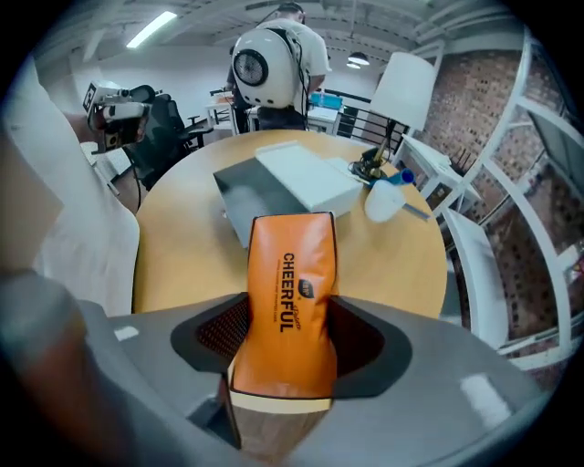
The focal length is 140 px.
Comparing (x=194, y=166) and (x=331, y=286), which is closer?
(x=331, y=286)

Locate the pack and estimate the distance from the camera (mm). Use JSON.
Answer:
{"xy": [290, 310], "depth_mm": 81}

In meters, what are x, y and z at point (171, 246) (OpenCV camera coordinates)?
(-0.258, 0.034, 0.236)

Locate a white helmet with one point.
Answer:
(269, 65)

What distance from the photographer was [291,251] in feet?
0.309

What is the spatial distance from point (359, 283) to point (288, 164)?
27.6 cm

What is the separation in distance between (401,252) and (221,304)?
340mm

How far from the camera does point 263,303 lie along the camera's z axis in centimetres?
8.5

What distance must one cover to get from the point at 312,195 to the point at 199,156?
52.7 centimetres

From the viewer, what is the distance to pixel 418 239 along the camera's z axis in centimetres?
27.8

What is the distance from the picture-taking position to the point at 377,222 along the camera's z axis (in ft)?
0.985

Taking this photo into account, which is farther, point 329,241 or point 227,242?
point 227,242

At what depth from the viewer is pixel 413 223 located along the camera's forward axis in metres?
0.306

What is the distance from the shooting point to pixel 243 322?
79 mm

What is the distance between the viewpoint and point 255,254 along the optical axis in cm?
9.7

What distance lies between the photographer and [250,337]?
0.079 meters

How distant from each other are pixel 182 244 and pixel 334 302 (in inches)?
11.86

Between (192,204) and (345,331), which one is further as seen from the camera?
(192,204)

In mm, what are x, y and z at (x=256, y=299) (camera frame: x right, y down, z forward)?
(-24, 47, 87)

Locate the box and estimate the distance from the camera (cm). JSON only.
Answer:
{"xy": [293, 187], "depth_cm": 24.2}
